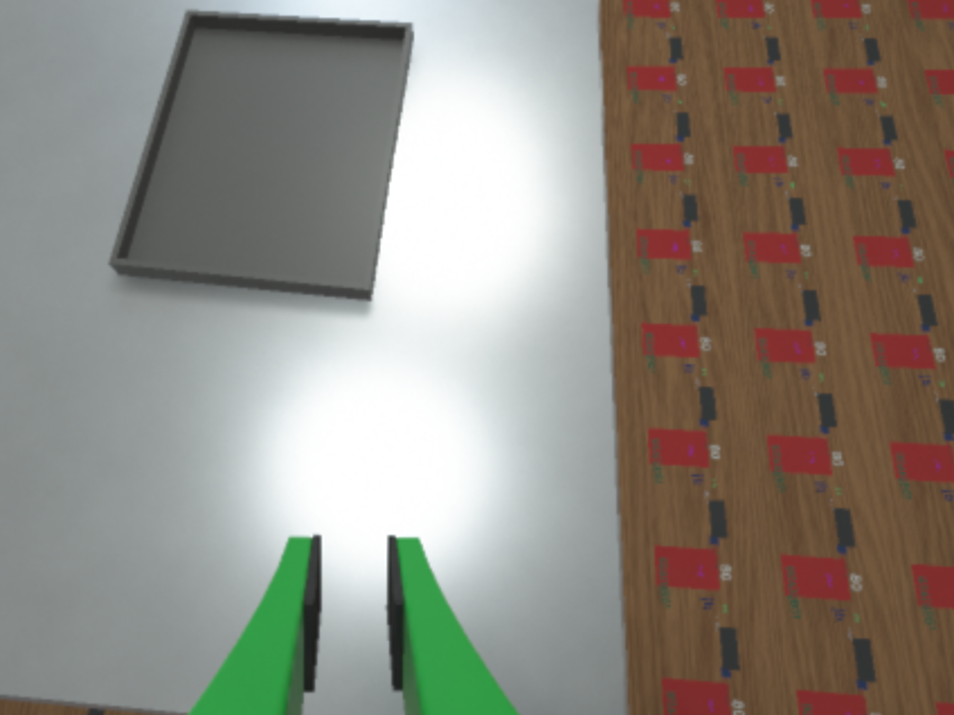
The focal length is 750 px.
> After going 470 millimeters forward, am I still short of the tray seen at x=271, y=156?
no
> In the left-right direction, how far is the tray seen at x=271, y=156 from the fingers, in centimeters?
4.8 left
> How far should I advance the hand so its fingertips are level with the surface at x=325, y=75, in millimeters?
344
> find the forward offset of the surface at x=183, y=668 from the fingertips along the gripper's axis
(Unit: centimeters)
18.2
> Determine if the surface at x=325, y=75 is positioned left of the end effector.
yes
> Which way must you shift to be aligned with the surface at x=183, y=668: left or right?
left
